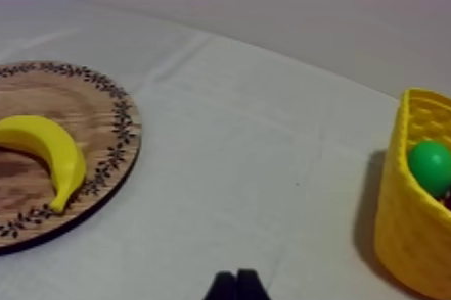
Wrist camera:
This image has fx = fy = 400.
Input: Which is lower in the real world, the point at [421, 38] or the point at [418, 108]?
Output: the point at [418, 108]
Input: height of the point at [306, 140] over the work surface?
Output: about 0.000 metres
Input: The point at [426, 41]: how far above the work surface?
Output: about 0.109 metres
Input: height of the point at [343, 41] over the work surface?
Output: about 0.055 metres
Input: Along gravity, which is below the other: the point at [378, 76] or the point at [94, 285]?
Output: the point at [94, 285]
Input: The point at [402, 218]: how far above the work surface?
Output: about 0.067 metres
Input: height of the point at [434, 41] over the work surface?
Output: about 0.114 metres
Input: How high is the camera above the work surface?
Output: about 0.263 metres
